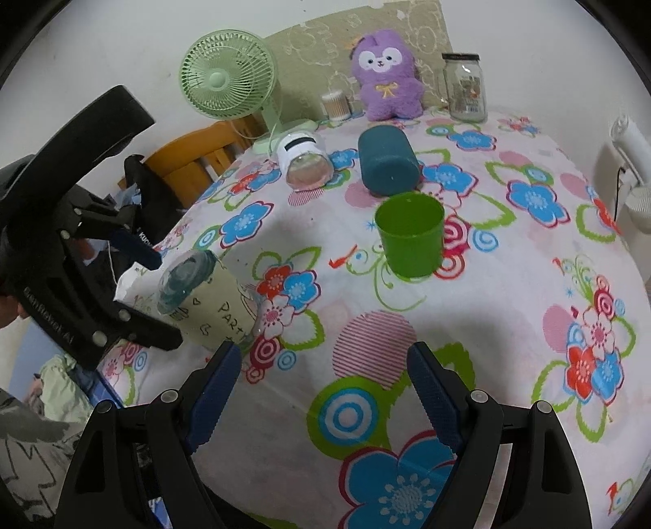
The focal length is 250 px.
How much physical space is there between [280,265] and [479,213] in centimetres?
20.6

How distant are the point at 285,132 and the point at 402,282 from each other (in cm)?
49.7

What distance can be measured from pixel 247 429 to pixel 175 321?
0.309 ft

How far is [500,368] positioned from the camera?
12.1cm

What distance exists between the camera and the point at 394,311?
17.5 centimetres

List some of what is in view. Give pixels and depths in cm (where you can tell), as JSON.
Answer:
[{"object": "upright green cup", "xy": [409, 240], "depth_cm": 15.7}, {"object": "white-labelled clear cup", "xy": [303, 161]}, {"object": "teal cup", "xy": [389, 161], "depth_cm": 22.4}, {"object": "green fan", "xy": [228, 81], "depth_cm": 34.4}]

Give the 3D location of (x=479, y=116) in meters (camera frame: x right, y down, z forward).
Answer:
(0.286, -0.298, 0.320)

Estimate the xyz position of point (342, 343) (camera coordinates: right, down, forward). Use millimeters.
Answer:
(13, 46, 173)

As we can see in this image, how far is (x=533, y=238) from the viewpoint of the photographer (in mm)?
164

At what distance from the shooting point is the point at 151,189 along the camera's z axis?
2.572 ft

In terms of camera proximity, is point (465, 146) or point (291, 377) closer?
point (291, 377)

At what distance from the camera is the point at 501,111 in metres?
0.356

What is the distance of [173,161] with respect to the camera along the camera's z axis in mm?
763

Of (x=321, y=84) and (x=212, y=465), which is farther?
(x=321, y=84)

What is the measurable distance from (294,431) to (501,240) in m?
0.222

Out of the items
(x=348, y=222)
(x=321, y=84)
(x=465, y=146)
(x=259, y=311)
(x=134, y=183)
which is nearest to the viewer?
(x=259, y=311)

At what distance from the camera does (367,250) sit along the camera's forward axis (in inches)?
8.69

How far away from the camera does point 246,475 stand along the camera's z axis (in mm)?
126
